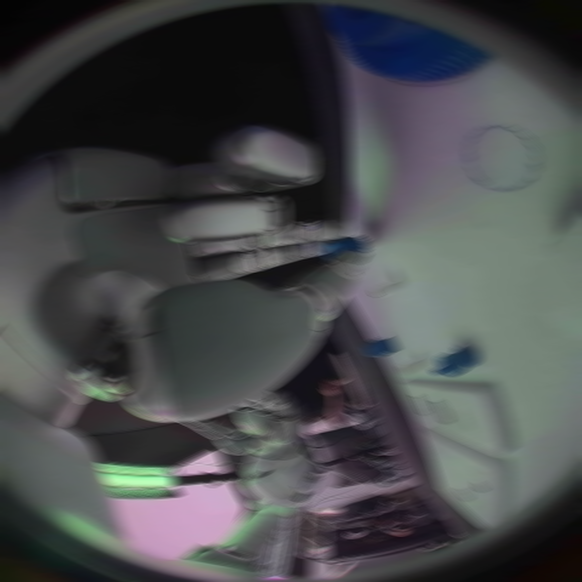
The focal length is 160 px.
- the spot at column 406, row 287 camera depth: 4.7 in
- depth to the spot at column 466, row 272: 2.5 in
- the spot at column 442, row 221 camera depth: 2.6 in
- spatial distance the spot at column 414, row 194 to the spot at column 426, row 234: 0.9 in
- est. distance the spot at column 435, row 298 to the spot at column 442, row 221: 2.0 in
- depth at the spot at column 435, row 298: 3.6 in
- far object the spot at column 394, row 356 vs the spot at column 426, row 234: the spot at column 394, row 356
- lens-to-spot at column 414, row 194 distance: 2.9 in
